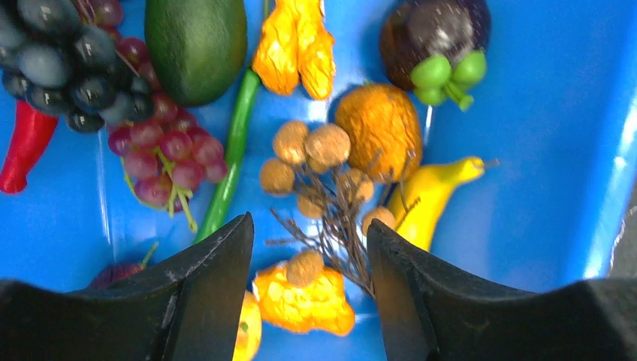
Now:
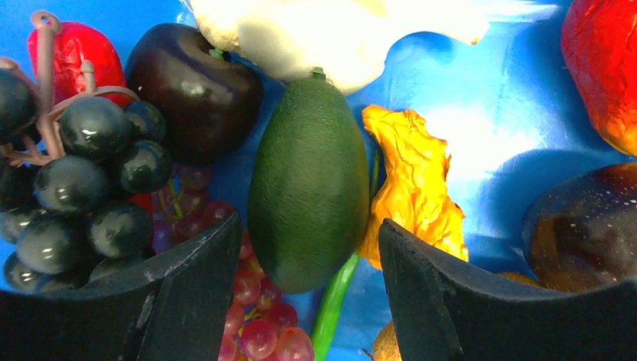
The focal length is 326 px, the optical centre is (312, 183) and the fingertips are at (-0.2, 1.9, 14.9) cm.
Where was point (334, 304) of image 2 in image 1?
[240, 125]
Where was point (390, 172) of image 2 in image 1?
[277, 1]
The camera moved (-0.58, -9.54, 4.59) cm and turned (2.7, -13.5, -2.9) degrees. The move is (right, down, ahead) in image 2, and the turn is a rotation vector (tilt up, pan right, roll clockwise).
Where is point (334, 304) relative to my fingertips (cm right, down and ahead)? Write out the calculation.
Same point in image 1: (240, 125)
Lens distortion: small
Corrected for the turn = (240, 125) rotated by (-2.7, 13.5, 2.9) degrees = (321, 140)
Disparity in y = 140 - 304 = -164 px
Pixels from centre = 140 - 183 = -43 px
Depth = (focal length × move down - pixels from centre × move ahead) / disparity = (326 × (-9.54) - (-43) × 4.59) / (-164) = (-3110.04 - (-197.37)) / (-164) = -2912.67 / (-164) = 17.8 cm
Right of the camera = (x - centre x) × depth / focal length = (334 - 312) × 17.8 / 326 = 1.2 cm
Down from the camera = (y - centre y) × depth / focal length = (304 - 183) × 17.8 / 326 = 6.6 cm
From the fingertips = (right, down, depth) - fingertips = (1.2, 6.6, 17.8) - (-0.2, 1.9, 14.9) = (1.4, 4.7, 2.9) cm
If I closed now, would that point be between the fingertips? no
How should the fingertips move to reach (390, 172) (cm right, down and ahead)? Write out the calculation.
Same point in image 1: (277, 1)
Lens distortion: small
Corrected for the turn = (277, 1) rotated by (-2.7, 13.5, 2.9) degrees = (363, 20)
Disparity in y = 20 - 172 = -152 px
Pixels from centre = 20 - 183 = -163 px
Depth = (focal length × move down - pixels from centre × move ahead) / disparity = (326 × (-9.54) - (-163) × 4.59) / (-152) = (-3110.04 - (-748.17)) / (-152) = -2361.87 / (-152) = 15.5 cm
Right of the camera = (x - centre x) × depth / focal length = (390 - 312) × 15.5 / 326 = 3.7 cm
Down from the camera = (y - centre y) × depth / focal length = (172 - 183) × 15.5 / 326 = -0.5 cm
From the fingertips = (right, down, depth) - fingertips = (3.7, -0.5, 15.5) - (-0.2, 1.9, 14.9) = (3.9, -2.4, 0.6) cm
If I closed now, would that point be between the fingertips? no
